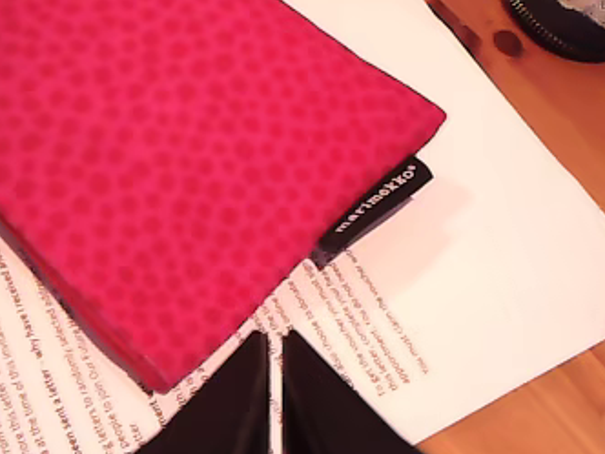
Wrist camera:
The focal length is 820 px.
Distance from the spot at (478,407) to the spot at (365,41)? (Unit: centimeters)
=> 16 cm.
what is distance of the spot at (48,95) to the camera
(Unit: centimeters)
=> 26 cm.
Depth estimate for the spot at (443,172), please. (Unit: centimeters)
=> 31 cm.
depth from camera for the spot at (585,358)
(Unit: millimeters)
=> 288 mm.
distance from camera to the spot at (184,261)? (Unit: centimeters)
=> 25 cm.
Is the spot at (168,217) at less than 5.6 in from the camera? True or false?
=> False.
